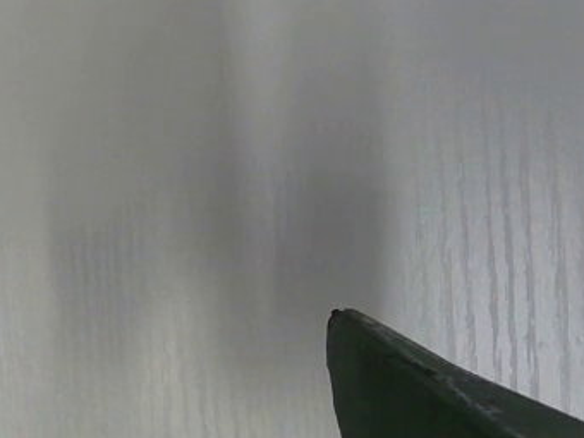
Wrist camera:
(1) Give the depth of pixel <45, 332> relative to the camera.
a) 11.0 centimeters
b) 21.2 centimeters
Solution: b
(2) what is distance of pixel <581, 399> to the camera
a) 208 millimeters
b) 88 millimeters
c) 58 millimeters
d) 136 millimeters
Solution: a
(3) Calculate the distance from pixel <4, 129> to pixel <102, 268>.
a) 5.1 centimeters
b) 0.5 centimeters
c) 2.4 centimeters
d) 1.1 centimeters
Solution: a
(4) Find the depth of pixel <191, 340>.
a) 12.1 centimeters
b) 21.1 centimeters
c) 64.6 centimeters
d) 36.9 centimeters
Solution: b
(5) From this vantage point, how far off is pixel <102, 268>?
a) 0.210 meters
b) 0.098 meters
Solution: a
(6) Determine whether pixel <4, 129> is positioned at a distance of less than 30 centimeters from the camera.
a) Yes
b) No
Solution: a
